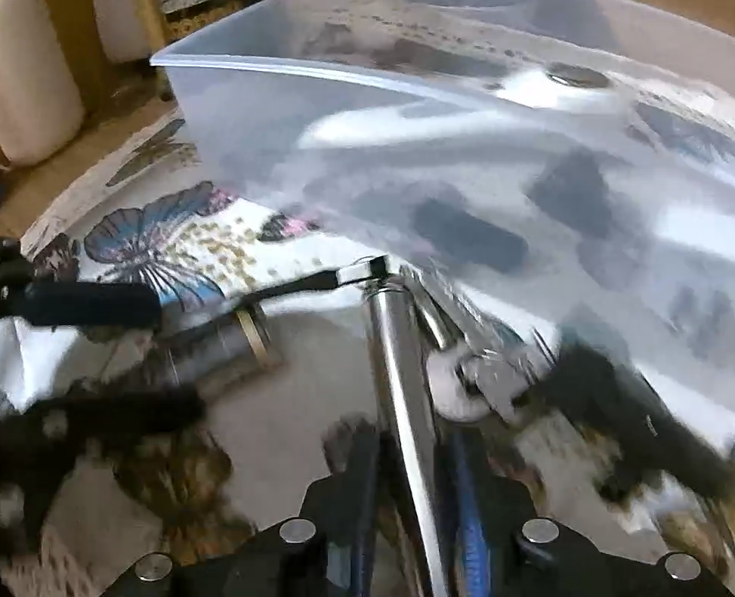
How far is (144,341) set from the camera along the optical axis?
16.2cm

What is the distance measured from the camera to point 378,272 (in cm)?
15.7

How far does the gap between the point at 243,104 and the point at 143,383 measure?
0.099 meters

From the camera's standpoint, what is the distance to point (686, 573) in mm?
55

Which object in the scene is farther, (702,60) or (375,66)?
(375,66)

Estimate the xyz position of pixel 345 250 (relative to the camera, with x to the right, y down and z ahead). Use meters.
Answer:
(-0.008, -0.018, 0.175)

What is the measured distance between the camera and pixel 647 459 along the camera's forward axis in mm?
106

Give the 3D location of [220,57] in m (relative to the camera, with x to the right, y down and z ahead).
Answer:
(-0.051, -0.082, 0.138)

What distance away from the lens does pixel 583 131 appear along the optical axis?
0.088 m

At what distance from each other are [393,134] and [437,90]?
0.075ft

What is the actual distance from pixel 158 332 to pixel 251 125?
8.3cm

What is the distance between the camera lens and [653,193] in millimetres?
86

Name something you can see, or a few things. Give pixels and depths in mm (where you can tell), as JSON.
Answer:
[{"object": "white mug", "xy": [17, 78]}, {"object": "box", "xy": [727, 192], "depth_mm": 73}]

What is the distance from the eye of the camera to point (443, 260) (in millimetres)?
154

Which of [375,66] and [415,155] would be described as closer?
[415,155]

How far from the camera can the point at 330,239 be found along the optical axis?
0.180m

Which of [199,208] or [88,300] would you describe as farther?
[199,208]

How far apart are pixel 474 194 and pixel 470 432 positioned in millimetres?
63
